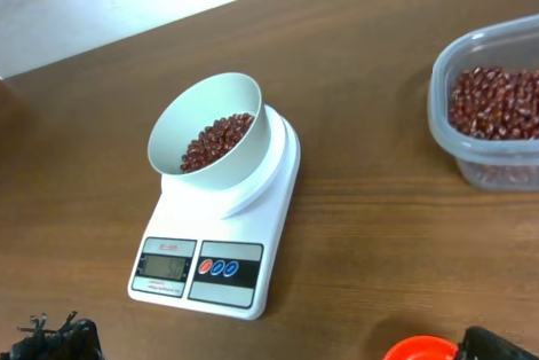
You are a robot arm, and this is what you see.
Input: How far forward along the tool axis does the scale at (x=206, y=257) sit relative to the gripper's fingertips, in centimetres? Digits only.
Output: 21.9
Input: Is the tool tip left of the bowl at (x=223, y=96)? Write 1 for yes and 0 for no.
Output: 0
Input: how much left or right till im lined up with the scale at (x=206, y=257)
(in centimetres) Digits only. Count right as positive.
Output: -7.1
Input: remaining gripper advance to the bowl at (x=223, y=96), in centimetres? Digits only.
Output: 31.5
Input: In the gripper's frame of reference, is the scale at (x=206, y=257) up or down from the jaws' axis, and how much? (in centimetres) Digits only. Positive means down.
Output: 11.4
